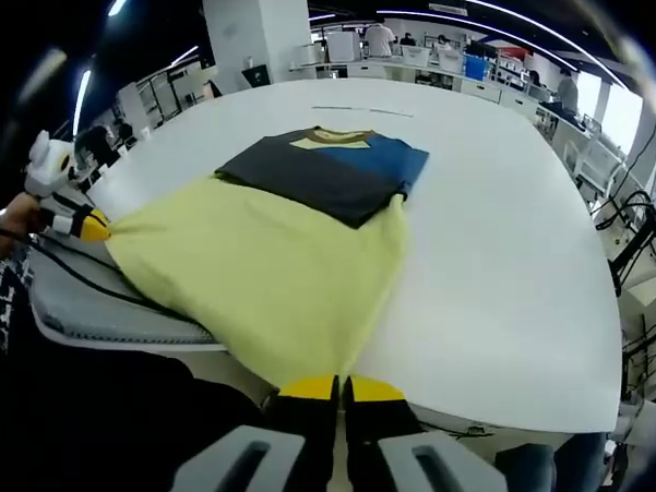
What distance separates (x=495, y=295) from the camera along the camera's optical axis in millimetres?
171

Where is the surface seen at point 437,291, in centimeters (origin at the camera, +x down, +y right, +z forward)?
(3.9, 9.7, 18.4)

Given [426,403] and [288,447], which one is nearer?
[288,447]

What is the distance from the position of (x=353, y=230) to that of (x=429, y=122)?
0.429 meters

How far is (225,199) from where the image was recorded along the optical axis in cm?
27.9

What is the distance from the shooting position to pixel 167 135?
85.7 centimetres

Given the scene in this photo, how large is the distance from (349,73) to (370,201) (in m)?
2.501

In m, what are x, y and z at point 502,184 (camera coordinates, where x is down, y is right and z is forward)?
(-0.106, 0.277, 0.281)

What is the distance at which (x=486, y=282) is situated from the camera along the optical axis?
182 mm

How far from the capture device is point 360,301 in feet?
0.528

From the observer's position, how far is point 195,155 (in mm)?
495

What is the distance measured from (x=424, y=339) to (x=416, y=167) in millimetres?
245

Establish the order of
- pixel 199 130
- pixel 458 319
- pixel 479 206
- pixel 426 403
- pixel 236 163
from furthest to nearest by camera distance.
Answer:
pixel 199 130 → pixel 236 163 → pixel 479 206 → pixel 458 319 → pixel 426 403

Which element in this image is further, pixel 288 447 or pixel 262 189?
pixel 262 189

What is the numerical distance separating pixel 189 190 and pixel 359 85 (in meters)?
0.843

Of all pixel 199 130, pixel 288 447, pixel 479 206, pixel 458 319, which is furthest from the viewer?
pixel 199 130

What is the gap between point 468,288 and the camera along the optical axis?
0.593 feet

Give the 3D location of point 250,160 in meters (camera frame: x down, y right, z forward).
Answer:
(-0.149, -0.133, 0.361)

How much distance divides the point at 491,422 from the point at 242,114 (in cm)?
96.8

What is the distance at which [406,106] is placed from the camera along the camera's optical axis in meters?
0.551

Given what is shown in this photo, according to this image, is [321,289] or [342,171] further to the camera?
[342,171]

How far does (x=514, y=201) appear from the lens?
25.4 cm

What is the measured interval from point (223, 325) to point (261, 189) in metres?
0.203
